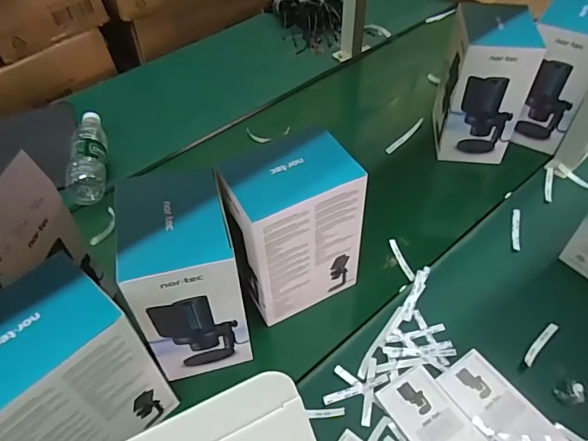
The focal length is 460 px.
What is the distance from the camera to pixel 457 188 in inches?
36.41

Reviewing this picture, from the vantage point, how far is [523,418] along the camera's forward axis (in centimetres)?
56.7

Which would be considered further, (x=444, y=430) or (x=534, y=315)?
(x=534, y=315)

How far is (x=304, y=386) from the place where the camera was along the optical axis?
58.5 cm

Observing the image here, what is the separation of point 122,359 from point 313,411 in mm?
251

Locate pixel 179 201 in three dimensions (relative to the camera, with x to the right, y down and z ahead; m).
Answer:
(-0.251, -0.041, 1.015)

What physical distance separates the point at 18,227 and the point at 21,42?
716 millimetres

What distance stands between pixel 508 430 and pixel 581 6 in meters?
0.677

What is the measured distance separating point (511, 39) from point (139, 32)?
34.24 inches

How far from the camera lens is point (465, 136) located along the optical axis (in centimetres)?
83.7

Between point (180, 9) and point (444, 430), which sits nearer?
point (444, 430)

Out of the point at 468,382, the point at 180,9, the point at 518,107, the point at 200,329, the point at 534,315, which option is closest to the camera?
the point at 200,329

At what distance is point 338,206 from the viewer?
54.8cm

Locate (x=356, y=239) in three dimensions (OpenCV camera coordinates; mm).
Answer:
(83, 25, 617)

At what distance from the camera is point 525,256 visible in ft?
2.378

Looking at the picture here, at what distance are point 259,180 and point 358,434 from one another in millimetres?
328

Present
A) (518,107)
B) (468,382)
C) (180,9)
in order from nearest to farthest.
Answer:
(468,382), (518,107), (180,9)

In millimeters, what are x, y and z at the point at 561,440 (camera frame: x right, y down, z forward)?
(319, 263, 553)

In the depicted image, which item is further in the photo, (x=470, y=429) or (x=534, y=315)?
(x=534, y=315)

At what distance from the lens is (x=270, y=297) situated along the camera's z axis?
61.3 centimetres

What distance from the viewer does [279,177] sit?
1.768 feet

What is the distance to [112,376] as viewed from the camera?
46.0 cm

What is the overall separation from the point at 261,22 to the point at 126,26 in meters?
0.345
